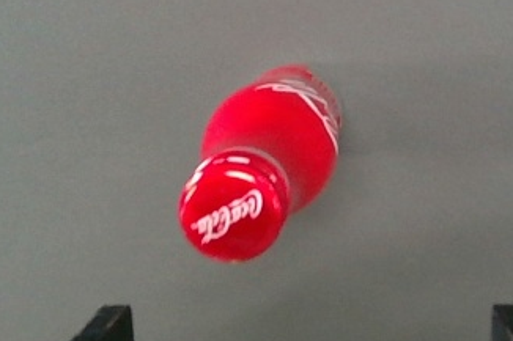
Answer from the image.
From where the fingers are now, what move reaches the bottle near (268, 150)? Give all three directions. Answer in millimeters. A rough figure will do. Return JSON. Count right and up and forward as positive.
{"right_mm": -13, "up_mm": 37, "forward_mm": 31}
